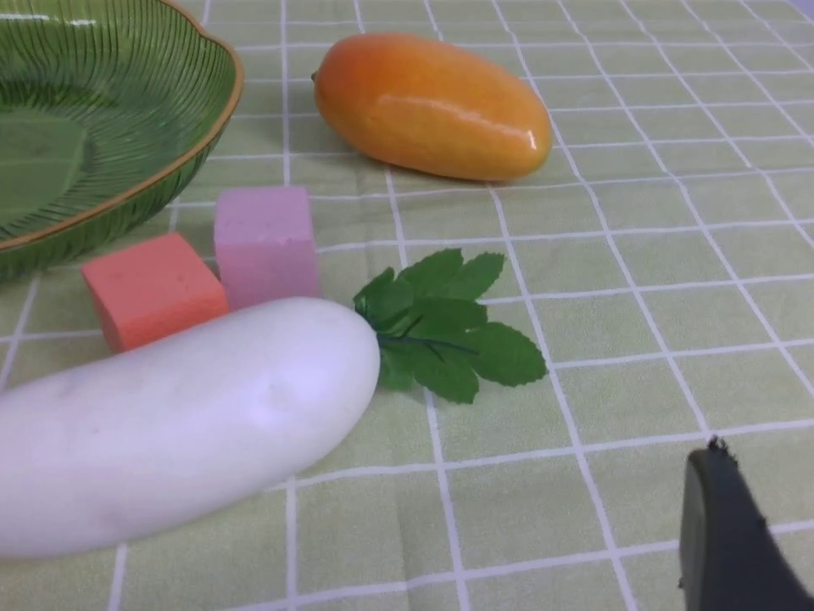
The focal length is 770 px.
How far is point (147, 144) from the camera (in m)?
0.377
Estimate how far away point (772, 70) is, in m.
0.501
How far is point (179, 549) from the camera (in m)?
0.227
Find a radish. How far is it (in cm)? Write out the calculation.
Pixel: (117, 448)
Edge pixels: (128, 352), (186, 521)
Size in the image = sqrt((186 - 128)**2 + (521 - 352)**2) = 179 px
Physical size ~ 4.9 cm
Depth = focal length * physical size / size in the image = 770 * 4.9 / 179 = 21.1 cm
